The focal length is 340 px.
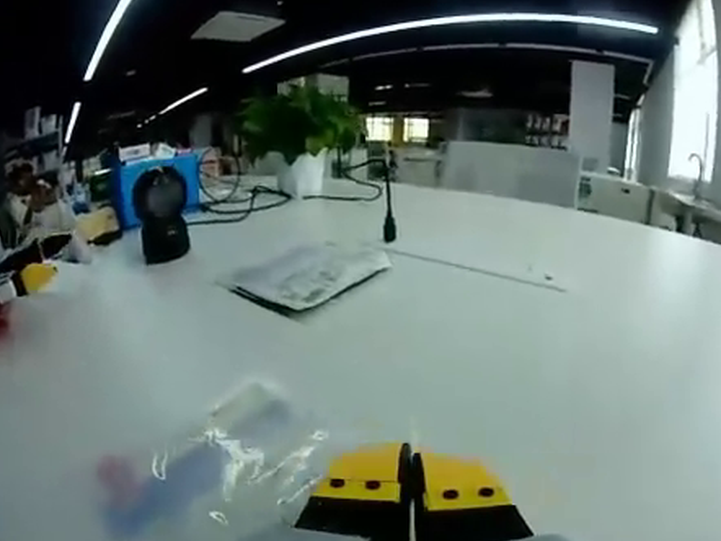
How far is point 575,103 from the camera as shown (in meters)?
3.878

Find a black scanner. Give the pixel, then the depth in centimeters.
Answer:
[165, 206], 45.1 centimeters

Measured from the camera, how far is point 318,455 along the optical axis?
16.5 centimetres

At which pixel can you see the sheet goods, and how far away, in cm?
[196,475], 14.9 cm

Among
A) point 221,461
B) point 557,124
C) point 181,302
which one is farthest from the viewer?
point 557,124

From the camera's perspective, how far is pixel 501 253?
446 millimetres

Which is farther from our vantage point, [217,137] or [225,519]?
[217,137]

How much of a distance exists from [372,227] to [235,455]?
1.525ft

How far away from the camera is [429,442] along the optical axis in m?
0.169

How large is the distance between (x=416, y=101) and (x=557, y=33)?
2503 mm

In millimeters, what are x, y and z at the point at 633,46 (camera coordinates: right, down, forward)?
(3296, -3033, 2698)

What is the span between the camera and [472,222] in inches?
23.89

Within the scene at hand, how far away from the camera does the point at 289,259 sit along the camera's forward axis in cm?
41.0

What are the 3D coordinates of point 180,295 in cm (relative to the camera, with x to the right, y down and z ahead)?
(-21.0, 2.6, 36.1)

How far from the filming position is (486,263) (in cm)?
41.1

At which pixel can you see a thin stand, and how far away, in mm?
(389,212), 480 mm

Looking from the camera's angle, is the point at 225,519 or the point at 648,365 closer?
the point at 225,519

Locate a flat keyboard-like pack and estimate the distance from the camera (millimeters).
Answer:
(314, 274), 360 millimeters

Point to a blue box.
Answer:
(131,180)

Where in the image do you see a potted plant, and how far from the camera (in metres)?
(294, 124), 0.835 metres

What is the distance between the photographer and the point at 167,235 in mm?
460

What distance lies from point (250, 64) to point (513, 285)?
19.523ft

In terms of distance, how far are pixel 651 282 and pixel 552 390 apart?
300mm
